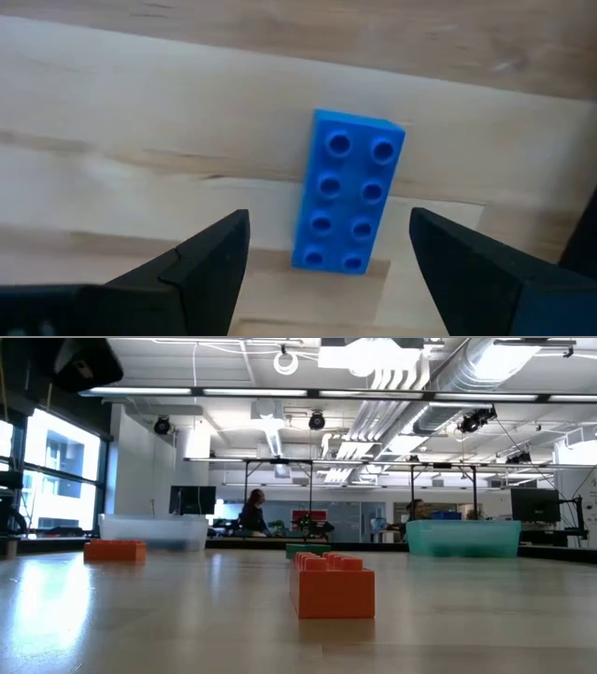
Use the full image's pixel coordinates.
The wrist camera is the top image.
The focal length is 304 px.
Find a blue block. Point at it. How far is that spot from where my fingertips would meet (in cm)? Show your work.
Where the fingertips would meet: at (333, 220), depth: about 10.9 cm
Blue block: at (350, 191), depth: about 12.8 cm
Ahead = object depth - fingertip depth = 12.8 - 10.9 = 1.9 cm
Right of the fingertips: about 0.9 cm
Down from the fingertips: about -0.9 cm
Total distance = sqrt(ahead^2 + right^2 + down^2) = sqrt(1.9^2 + 0.9^2 + (-0.9)^2) = 2.3 cm
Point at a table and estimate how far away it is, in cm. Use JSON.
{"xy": [141, 93], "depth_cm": 12.3}
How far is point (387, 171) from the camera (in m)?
0.12
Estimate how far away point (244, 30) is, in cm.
11.6
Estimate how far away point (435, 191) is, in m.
0.15
